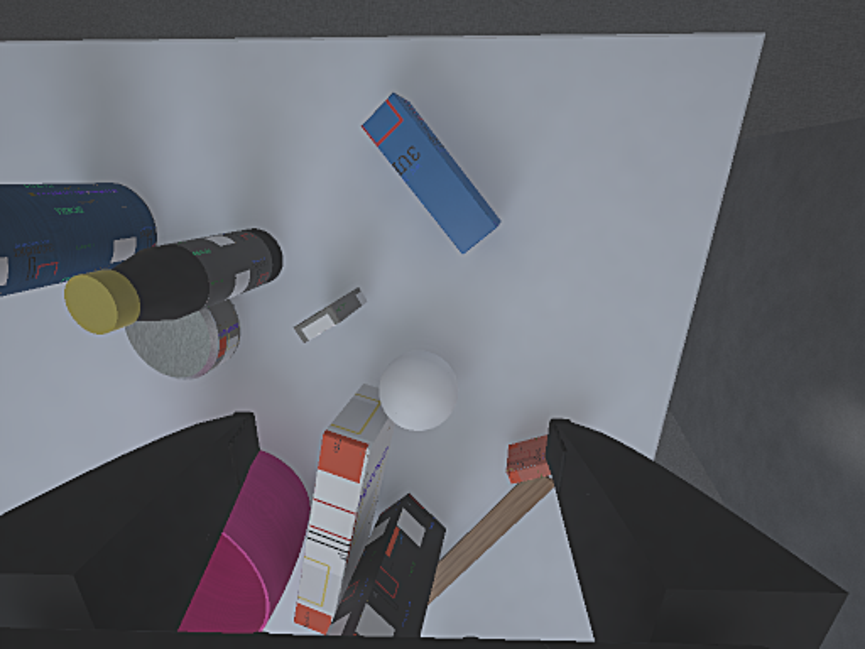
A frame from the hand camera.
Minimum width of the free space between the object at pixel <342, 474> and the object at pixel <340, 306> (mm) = 56
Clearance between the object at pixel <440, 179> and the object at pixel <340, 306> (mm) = 85
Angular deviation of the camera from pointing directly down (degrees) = 23
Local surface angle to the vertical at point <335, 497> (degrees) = 90
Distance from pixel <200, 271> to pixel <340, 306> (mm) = 85
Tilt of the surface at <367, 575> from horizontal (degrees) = 89
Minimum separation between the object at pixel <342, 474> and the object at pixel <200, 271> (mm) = 108
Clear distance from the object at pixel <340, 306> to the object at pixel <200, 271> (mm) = 44
